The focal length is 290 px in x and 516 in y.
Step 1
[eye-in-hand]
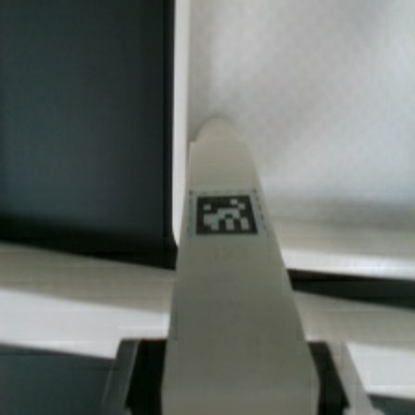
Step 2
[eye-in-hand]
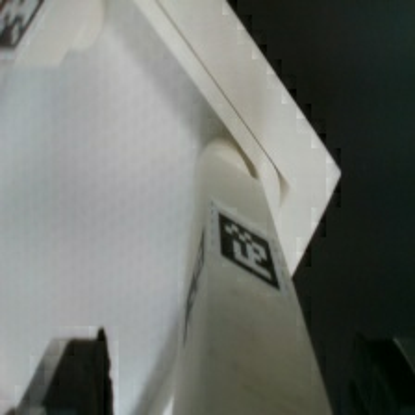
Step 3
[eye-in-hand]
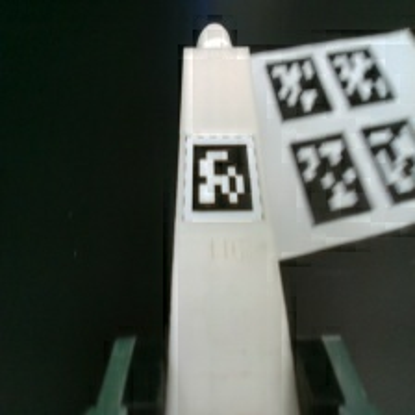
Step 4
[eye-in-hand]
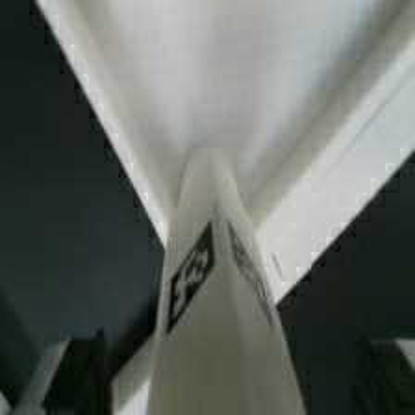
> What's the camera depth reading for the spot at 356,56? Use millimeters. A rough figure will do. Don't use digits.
one hundred seventy millimetres
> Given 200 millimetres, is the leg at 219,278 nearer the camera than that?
yes
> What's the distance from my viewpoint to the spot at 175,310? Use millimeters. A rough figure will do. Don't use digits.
ninety-six millimetres
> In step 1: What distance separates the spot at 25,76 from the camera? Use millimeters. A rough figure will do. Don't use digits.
one hundred seventy-two millimetres
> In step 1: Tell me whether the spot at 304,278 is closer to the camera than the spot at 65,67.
no
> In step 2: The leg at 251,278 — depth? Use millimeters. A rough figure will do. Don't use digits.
ninety millimetres
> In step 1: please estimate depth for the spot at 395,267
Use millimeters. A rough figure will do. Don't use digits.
one hundred eighty-five millimetres
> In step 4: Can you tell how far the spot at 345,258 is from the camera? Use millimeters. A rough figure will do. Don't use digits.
one hundred ninety-four millimetres
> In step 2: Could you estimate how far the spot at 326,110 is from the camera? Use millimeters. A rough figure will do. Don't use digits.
one hundred eighty-five millimetres
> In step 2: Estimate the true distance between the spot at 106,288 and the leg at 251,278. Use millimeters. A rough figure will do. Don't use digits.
one hundred thirty-four millimetres
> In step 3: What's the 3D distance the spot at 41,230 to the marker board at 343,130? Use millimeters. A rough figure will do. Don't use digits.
two hundred thirty-two millimetres
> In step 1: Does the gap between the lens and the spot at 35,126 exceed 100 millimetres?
yes
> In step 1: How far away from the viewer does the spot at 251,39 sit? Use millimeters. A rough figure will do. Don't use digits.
one hundred sixty-six millimetres
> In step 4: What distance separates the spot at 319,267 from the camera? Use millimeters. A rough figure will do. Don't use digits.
one hundred ninety-five millimetres
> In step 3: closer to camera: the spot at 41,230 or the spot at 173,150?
the spot at 41,230
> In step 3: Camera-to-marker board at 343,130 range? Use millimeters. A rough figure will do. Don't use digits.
two hundred forty-three millimetres
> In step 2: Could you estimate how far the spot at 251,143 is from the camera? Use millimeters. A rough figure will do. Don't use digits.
one hundred fifty-nine millimetres
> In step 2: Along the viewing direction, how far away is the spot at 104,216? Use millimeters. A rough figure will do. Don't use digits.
one hundred eighty-eight millimetres
